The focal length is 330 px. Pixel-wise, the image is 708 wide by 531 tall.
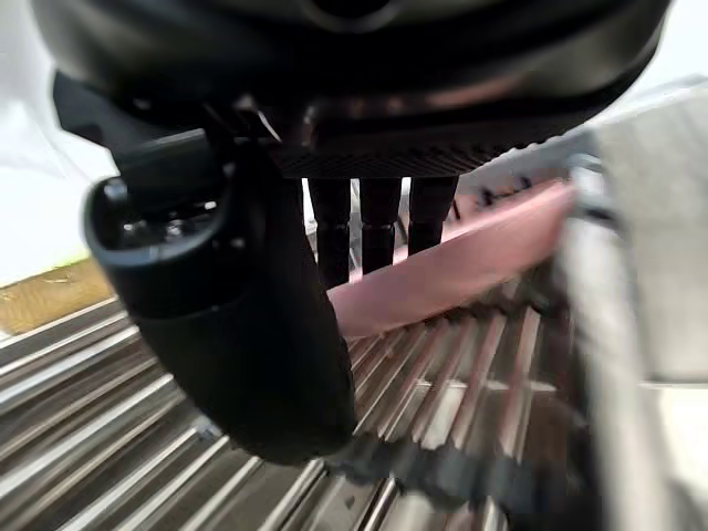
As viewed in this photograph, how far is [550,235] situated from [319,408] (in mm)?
72

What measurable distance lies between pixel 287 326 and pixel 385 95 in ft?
0.13

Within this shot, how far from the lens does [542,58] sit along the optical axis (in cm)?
4.2

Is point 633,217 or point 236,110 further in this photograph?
point 633,217

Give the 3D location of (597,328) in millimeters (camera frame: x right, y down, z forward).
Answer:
(62, 15, 86)

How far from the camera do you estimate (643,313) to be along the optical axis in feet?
0.75

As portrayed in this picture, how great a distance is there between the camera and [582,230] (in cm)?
8.4

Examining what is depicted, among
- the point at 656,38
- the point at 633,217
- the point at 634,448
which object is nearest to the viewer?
the point at 656,38

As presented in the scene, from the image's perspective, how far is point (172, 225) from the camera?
0.05 metres

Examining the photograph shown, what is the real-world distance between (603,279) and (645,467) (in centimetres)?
4.9

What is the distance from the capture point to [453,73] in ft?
0.14

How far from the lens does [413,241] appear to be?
0.460 feet

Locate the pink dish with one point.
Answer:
(476, 266)

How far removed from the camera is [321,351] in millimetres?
66

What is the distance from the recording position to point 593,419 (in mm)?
76

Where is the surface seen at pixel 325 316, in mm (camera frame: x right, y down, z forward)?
(-7, 9, 66)

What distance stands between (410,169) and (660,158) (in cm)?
21.6

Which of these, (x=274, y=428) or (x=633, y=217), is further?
(x=633, y=217)
